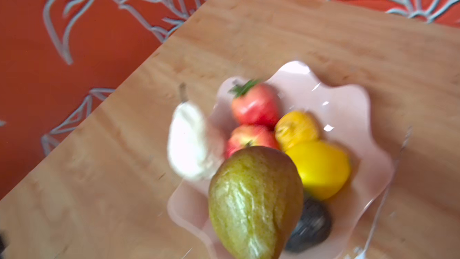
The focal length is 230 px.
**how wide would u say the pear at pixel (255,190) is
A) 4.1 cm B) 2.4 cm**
A

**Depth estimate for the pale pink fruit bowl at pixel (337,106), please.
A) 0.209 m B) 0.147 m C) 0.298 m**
C

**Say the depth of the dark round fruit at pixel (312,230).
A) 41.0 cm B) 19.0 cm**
B

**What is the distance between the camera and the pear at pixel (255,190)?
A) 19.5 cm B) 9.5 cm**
B

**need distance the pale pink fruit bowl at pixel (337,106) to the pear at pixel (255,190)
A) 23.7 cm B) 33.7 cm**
A

